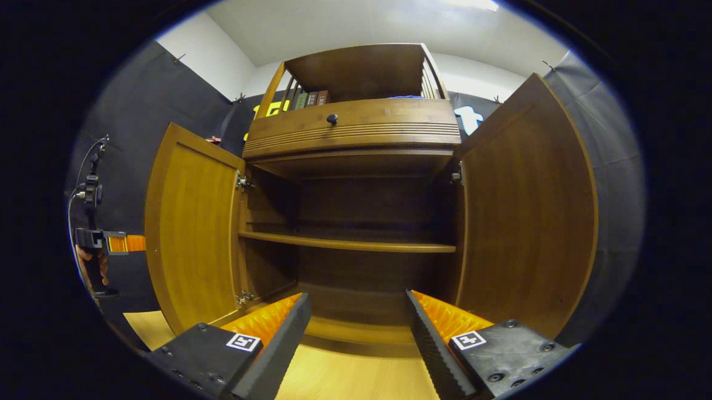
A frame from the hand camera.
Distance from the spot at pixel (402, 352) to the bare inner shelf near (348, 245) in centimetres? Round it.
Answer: About 38 cm
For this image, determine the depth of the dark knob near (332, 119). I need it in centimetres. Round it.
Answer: About 42 cm
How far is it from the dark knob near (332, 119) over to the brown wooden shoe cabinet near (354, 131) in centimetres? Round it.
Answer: About 6 cm
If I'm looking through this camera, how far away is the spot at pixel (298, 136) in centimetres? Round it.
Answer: About 46 cm
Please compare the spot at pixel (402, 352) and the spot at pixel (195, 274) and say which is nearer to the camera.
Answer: The spot at pixel (195, 274)
